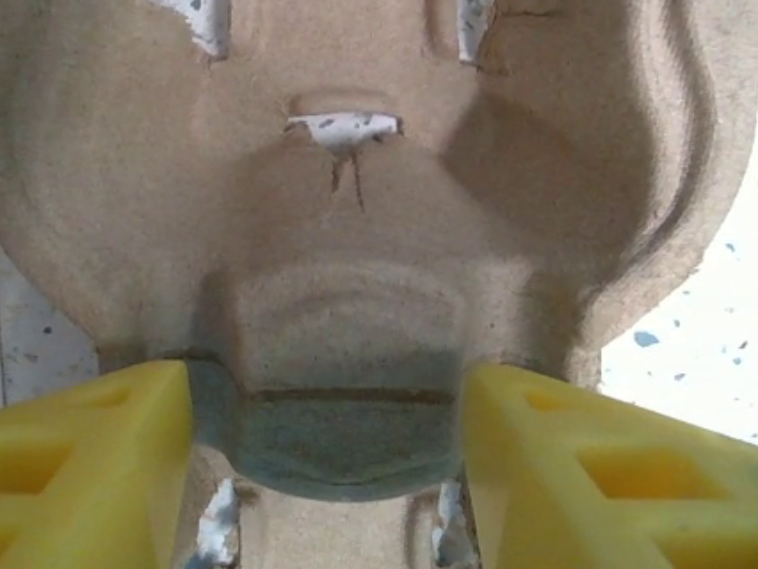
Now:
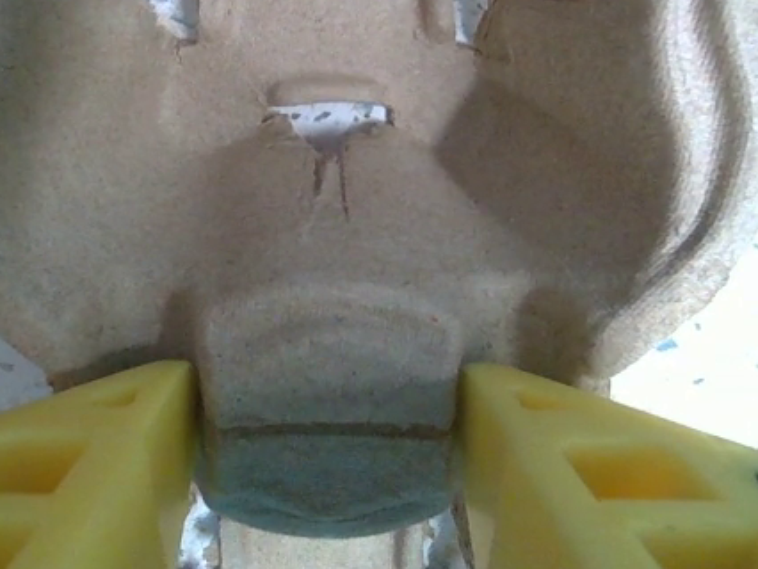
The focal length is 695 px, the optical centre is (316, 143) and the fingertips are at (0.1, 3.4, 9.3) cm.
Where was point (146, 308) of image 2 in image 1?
[181, 288]
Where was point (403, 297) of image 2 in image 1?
[412, 274]
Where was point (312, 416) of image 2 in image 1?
[331, 382]
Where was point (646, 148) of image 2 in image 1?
[627, 142]
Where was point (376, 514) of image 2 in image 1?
[389, 477]
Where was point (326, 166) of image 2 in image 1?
[343, 167]
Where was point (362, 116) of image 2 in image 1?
[374, 127]
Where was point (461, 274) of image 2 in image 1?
[465, 258]
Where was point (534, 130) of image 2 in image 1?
[530, 136]
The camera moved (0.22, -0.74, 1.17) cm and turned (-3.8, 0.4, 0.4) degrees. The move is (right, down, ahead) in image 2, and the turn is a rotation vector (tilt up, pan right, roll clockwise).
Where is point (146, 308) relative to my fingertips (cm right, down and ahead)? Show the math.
Match in image 1: (181, 288)
Lens distortion: small
Without the rotation = (181, 288) rotated by (3.8, -0.4, -0.4) degrees = (178, 242)
Parallax in y = 242 - 308 = -66 px
Pixels from centre = 242 - 143 = 99 px
Depth = (focal length * move down - pixels from centre * move ahead) / parallax = (695 * (-0.74) - 99 * 1.17) / (-66) = (-514.3 - 115.83) / (-66) = -630.13 / (-66) = 9.5 cm
Right of the camera = (x - centre x) * depth / focal length = (146 - 316) * 9.5 / 695 = -2.3 cm
Down from the camera = (y - centre y) * depth / focal length = (308 - 143) * 9.5 / 695 = 2.3 cm
From the fingertips = (right, down, depth) - fingertips = (-2.3, 2.3, 9.5) - (0.1, 3.4, 9.3) = (-2.4, -1.1, 0.2) cm
Would the fingertips close on that exact spot? maybe
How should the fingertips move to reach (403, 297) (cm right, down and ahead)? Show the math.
Match in image 1: (412, 274)
Lens distortion: small
Without the rotation = (412, 274) rotated by (3.8, -0.4, -0.4) degrees = (407, 226)
Parallax in y = 226 - 297 = -71 px
Pixels from centre = 226 - 143 = 83 px
Depth = (focal length * move down - pixels from centre * move ahead) / parallax = (695 * (-0.74) - 83 * 1.17) / (-71) = (-514.3 - 97.11) / (-71) = -611.41 / (-71) = 8.6 cm
Right of the camera = (x - centre x) * depth / focal length = (403 - 316) * 8.6 / 695 = 1.1 cm
Down from the camera = (y - centre y) * depth / focal length = (297 - 143) * 8.6 / 695 = 1.9 cm
From the fingertips = (right, down, depth) - fingertips = (1.1, 1.9, 8.6) - (0.1, 3.4, 9.3) = (1.0, -1.5, -0.7) cm
Would the fingertips close on that exact spot? maybe
